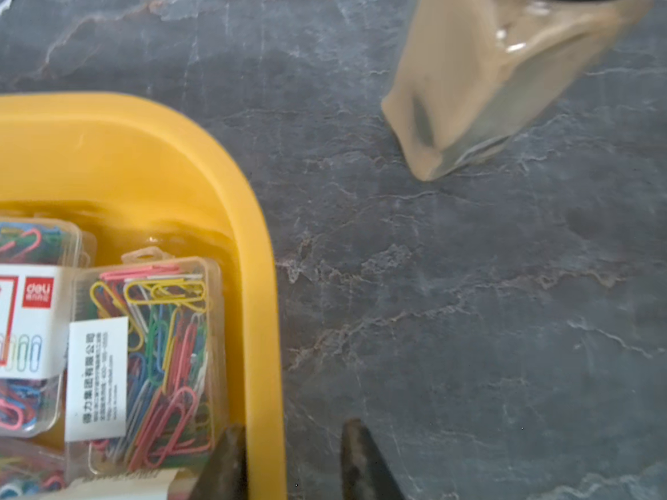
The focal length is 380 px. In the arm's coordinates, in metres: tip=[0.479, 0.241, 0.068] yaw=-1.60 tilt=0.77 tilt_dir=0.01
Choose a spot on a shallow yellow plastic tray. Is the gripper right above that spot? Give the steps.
Shallow yellow plastic tray: pixel (24, 158)
Going straight down, the gripper lands at: (297, 439)
Gap right in the image ~ -0.086 m
Gap up in the image ~ 0.072 m
Image right, in the arm's axes = (cos(yaw), sin(yaw)) = (cos(-1.60), sin(-1.60)) = (-0.029, -1.000)
Image up, in the arm's axes = (-sin(yaw), cos(yaw)) = (1.000, -0.029)
Move = gap right * image right + gap up * image up = -0.086 * (-0.029, -1.000) + 0.072 * (1.000, -0.029) = (0.074, 0.084) m
Target = tip + move = (0.479, 0.241) + (0.074, 0.084) = (0.553, 0.325) m
Length of the move = sqrt(0.074**2 + 0.084**2) = 0.112 m
Lined up (within 0.02 m)? 0.112 >= 0.02, so no
